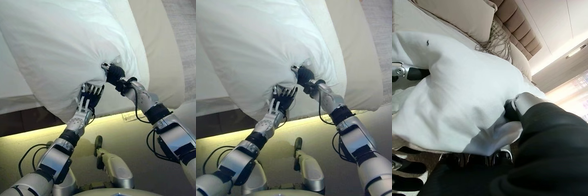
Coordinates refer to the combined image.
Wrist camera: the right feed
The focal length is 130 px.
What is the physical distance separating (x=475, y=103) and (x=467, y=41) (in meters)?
0.90

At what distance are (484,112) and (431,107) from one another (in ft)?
0.12

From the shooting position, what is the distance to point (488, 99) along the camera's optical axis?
0.328 feet

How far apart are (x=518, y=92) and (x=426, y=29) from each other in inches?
24.40

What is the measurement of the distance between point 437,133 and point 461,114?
0.067 ft

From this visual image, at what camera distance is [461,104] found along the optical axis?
0.288ft

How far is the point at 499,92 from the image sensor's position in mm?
107

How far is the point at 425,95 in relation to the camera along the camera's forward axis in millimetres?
89

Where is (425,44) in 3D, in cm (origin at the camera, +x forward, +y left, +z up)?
(9.5, 4.7, 4.0)

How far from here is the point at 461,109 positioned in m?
0.09

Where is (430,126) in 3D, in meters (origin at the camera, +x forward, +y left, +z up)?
(0.084, 0.040, -0.019)

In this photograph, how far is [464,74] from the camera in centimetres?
9.2

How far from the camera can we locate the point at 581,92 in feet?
6.69

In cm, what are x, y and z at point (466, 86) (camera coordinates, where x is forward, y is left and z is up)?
(9.1, 1.7, 0.9)

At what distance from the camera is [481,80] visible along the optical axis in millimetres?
99

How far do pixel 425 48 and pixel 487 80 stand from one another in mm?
52

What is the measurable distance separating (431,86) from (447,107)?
0.02 meters

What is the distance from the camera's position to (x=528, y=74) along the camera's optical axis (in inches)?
65.22
